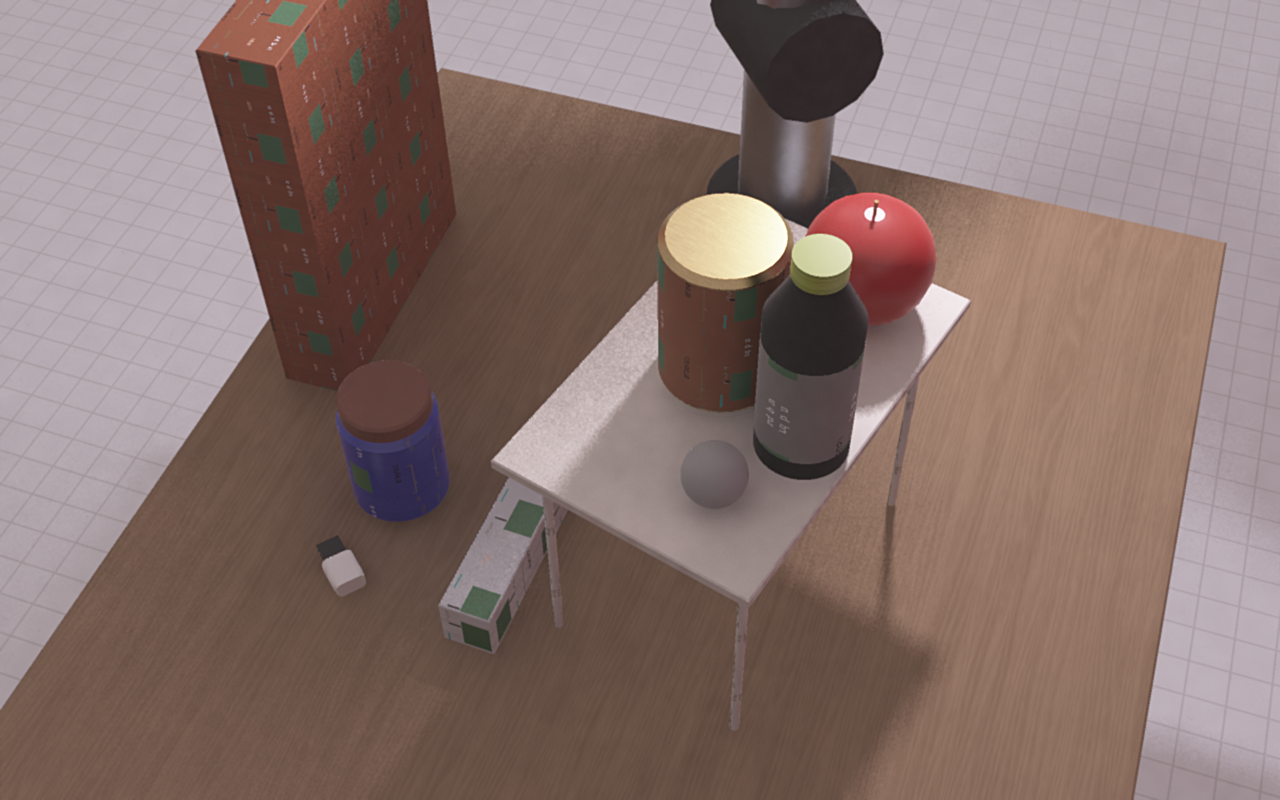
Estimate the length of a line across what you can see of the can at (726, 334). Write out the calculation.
Real span ≈ 12.5 cm
Endpoints: (726, 194), (726, 411)
Apparent span = 411 − 194 = 217 px
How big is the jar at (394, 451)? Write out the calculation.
Real span ≈ 11.4 cm
Endpoints: (376, 362), (408, 519)
Apparent span = √((408 − 376)² + (519 − 362)²) = 160 px
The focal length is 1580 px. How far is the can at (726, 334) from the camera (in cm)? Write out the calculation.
Depth = focal length × real span ÷ apparent span = 1580 × 12.5 ÷ 217 = 91.0 cm
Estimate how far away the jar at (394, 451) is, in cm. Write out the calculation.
Depth = focal length × real span ÷ apparent span = 1580 × 11.4 ÷ 160 = 112.6 cm
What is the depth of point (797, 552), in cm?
109.0
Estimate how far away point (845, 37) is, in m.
1.10
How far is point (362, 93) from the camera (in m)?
1.08
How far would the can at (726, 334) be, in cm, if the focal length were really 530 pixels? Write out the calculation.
Depth = focal length × real span ÷ apparent span = 530 × 12.5 ÷ 217 = 30.5 cm
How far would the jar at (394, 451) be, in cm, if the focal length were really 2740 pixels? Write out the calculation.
Depth = focal length × real span ÷ apparent span = 2740 × 11.4 ÷ 160 = 195.2 cm
